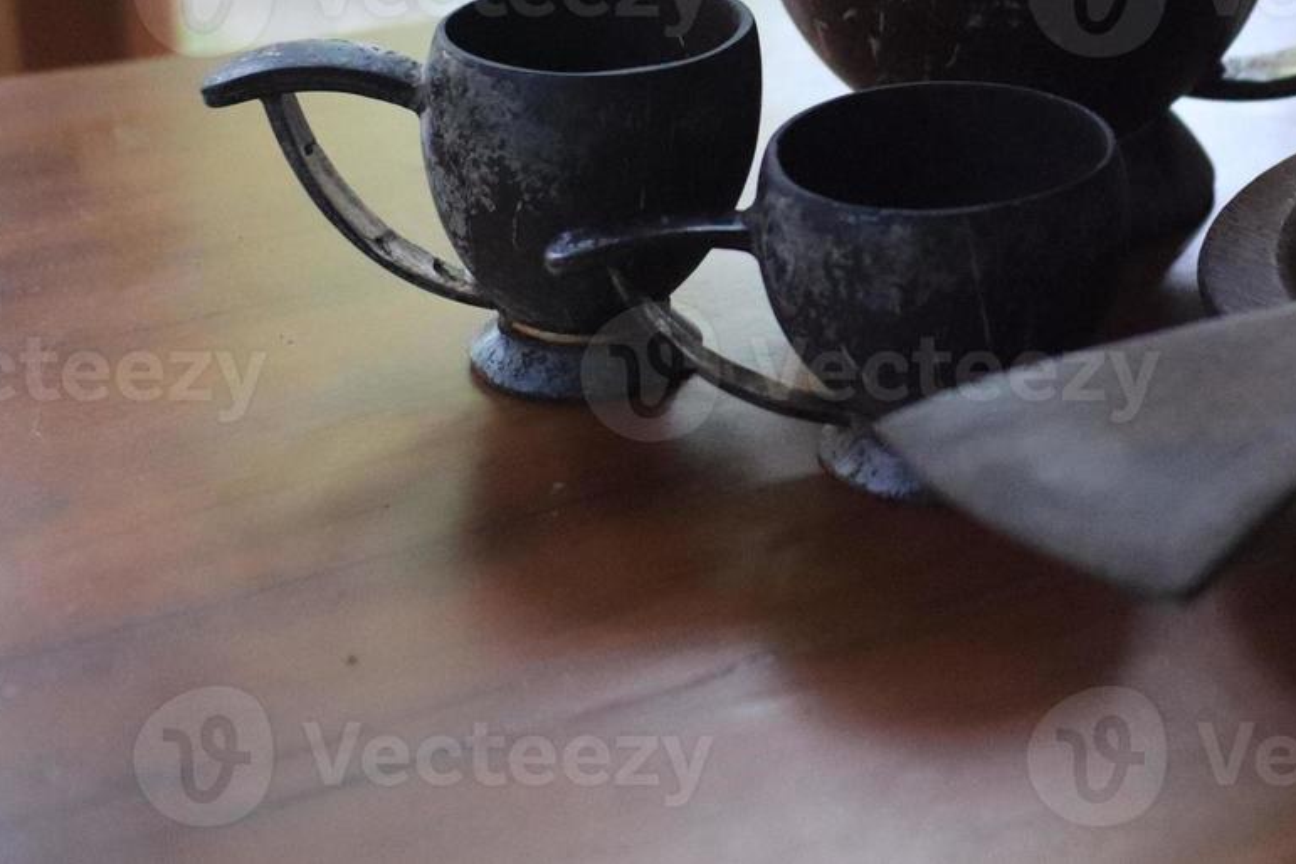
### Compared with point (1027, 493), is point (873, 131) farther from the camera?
Yep.

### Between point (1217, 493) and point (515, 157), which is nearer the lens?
Comparing point (515, 157) with point (1217, 493), the nearer to the camera is point (1217, 493).

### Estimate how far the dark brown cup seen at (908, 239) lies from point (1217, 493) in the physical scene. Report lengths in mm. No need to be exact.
The distance from point (1217, 493) to the dark brown cup seen at (908, 239) is 107 mm.

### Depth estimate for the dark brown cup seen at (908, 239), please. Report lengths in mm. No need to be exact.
From where the picture was taken, the dark brown cup seen at (908, 239) is about 763 mm away.

